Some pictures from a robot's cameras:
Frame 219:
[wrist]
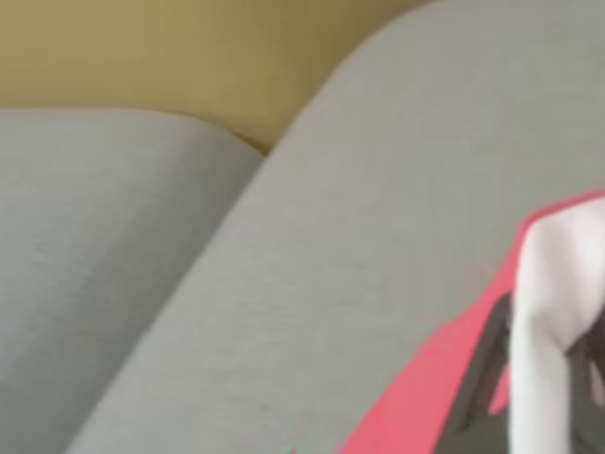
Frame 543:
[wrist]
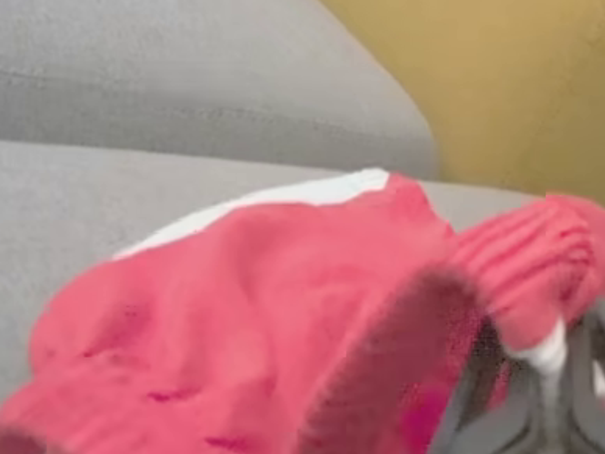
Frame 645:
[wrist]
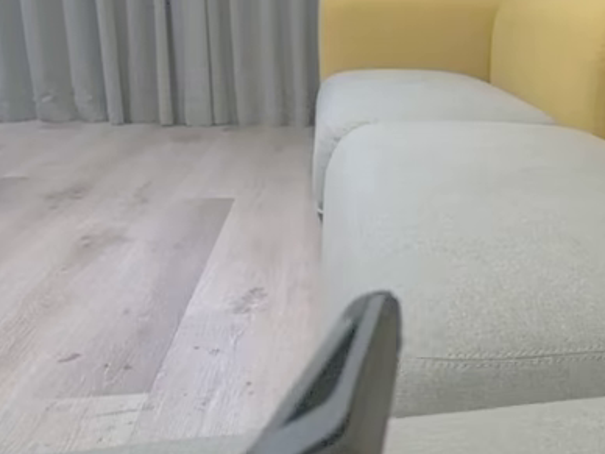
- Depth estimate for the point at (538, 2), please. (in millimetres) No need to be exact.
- 2121 millimeters
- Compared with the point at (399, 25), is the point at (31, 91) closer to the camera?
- No
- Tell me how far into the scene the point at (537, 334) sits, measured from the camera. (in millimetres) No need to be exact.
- 579 millimeters
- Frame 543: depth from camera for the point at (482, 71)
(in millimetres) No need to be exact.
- 748 millimeters
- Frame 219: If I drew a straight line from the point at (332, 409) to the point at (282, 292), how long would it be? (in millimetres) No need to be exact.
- 92 millimeters
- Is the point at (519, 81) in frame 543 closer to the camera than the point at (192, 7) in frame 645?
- Yes
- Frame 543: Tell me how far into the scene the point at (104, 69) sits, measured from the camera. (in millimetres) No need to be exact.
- 540 millimeters
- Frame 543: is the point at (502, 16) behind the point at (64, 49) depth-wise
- Yes
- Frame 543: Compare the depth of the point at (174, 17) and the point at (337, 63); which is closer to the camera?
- The point at (174, 17)
